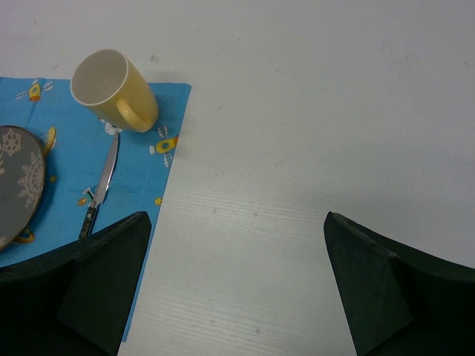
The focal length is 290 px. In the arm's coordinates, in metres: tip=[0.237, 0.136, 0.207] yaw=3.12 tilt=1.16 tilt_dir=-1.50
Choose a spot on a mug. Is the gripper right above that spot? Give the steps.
Mug: pixel (107, 84)
Spot straight below the gripper: (275, 245)
Offset right in the image ≈ -0.205 m
Offset up in the image ≈ 0.204 m
Image right, in the arm's axes = (cos(yaw), sin(yaw)) = (cos(3.12), sin(3.12)) = (-1.000, 0.022)
Image up, in the arm's axes = (-sin(yaw), cos(yaw)) = (-0.022, -1.000)
Move = offset right * image right + offset up * image up = -0.205 * (-1.000, 0.022) + 0.204 * (-0.022, -1.000) = (0.201, -0.209) m
Target = tip + move = (0.237, 0.136) + (0.201, -0.209) = (0.438, -0.073) m
Length of the move = sqrt(0.201^2 + (-0.209)^2) = 0.290 m
Lined up (within 0.02 m)? 0.290 >= 0.02, so no
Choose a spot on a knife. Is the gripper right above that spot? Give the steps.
Knife: pixel (99, 196)
Spot straight below the gripper: (275, 245)
Offset right in the image ≈ -0.245 m
Offset up in the image ≈ 0.071 m
Image right, in the arm's axes = (cos(yaw), sin(yaw)) = (cos(3.12), sin(3.12)) = (-1.000, 0.022)
Image up, in the arm's axes = (-sin(yaw), cos(yaw)) = (-0.022, -1.000)
Move = offset right * image right + offset up * image up = -0.245 * (-1.000, 0.022) + 0.071 * (-0.022, -1.000) = (0.243, -0.076) m
Target = tip + move = (0.237, 0.136) + (0.243, -0.076) = (0.480, 0.060) m
Length of the move = sqrt(0.243^2 + (-0.076)^2) = 0.255 m
Lined up (within 0.02 m)? 0.255 >= 0.02, so no
